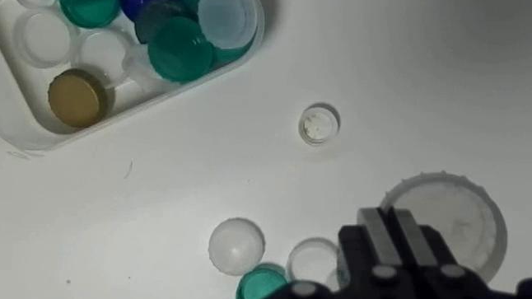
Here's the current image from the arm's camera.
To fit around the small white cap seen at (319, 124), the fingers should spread 29mm.
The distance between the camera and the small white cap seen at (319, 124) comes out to 397mm.
